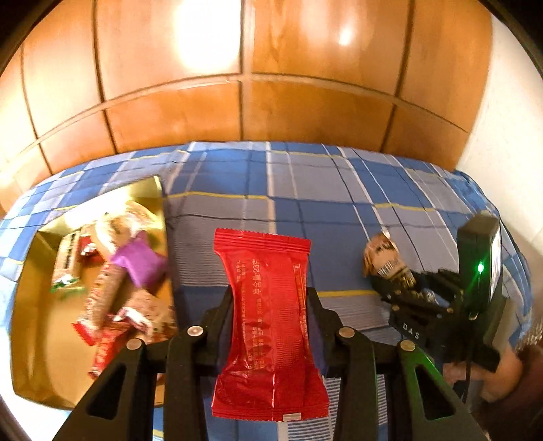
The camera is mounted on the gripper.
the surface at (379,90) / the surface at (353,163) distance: 22.4 centimeters
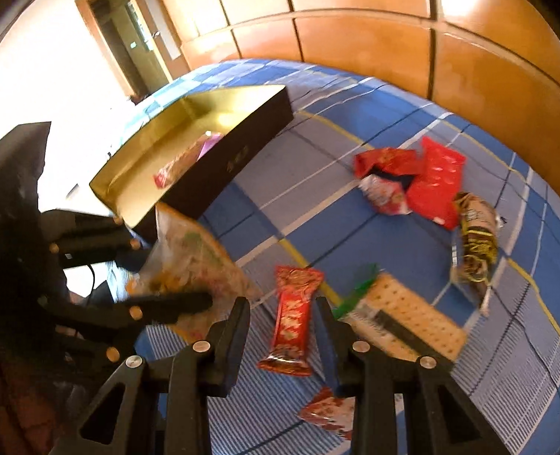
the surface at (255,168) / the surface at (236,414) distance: 24.8 centimeters
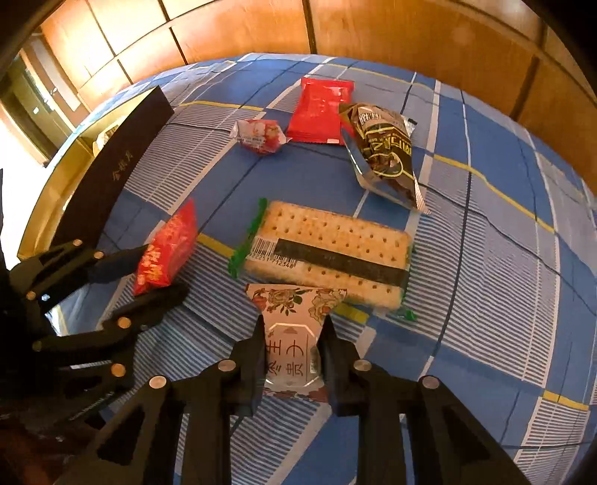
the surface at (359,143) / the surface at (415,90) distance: 18.1 centimeters
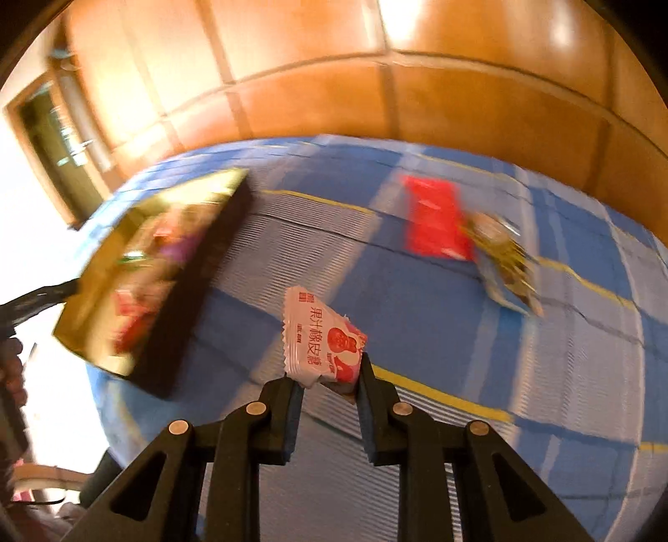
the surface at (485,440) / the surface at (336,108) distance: 53.2 centimeters
